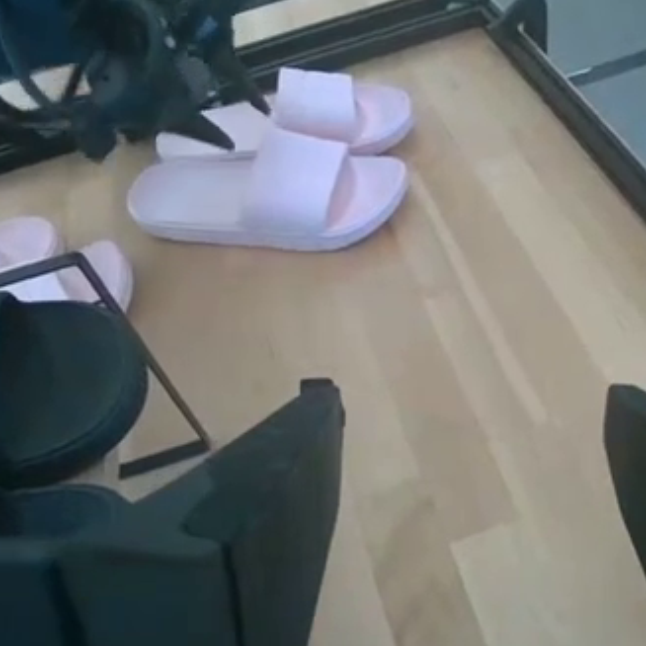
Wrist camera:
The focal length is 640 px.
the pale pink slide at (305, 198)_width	10 centimeters
